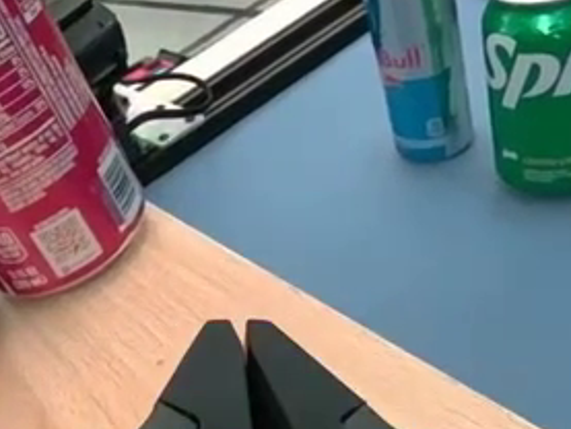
[INFO] the spot at column 569, row 353 vs the spot at column 271, row 199 closest: the spot at column 569, row 353
[INFO] the spot at column 269, row 425 depth estimate: 8 cm
[INFO] 3D distance between the spot at column 227, row 370 and the spot at column 128, row 180: 15 cm
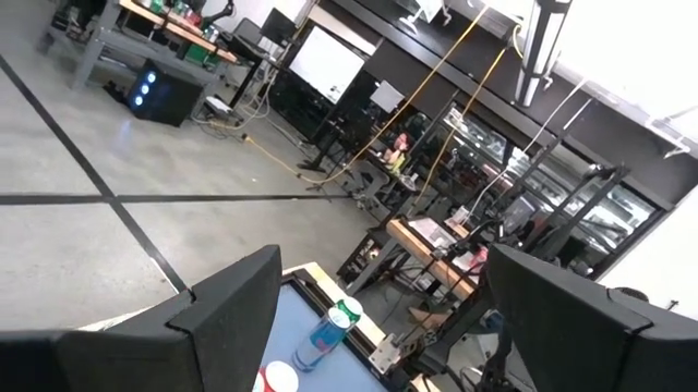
[INFO] the spot at column 249, row 134 vs the spot at column 41, row 52 closest: the spot at column 41, row 52
[INFO] the spot at column 220, row 210 depth estimate: 266 cm
[INFO] 3D distance between the spot at column 649, row 268 and the spot at column 41, row 52: 615 cm
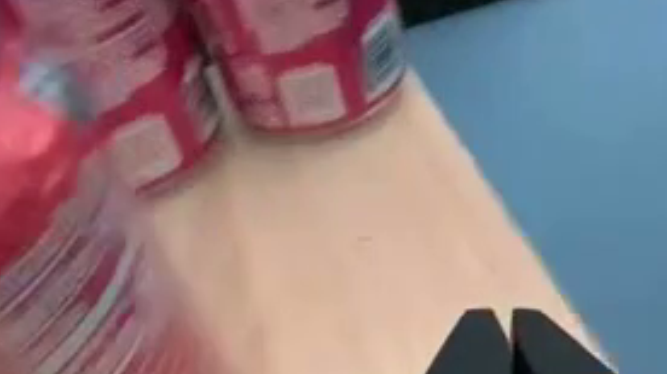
[INFO] the spot at column 105, row 129 vs the spot at column 433, row 27 closest: the spot at column 105, row 129
[INFO] the spot at column 557, row 32 depth estimate: 55 cm
[INFO] 3D distance between the spot at column 370, row 329 and the spot at column 433, row 27: 41 cm
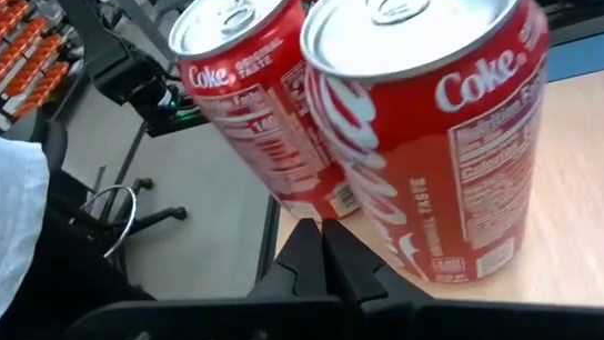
[INFO] the spot at column 169, row 262 vs the spot at column 300, row 86 closest: the spot at column 300, row 86
[INFO] the spot at column 492, row 48 depth estimate: 8 cm
[INFO] 3D distance between the spot at column 492, row 48 and the spot at column 300, row 86: 6 cm
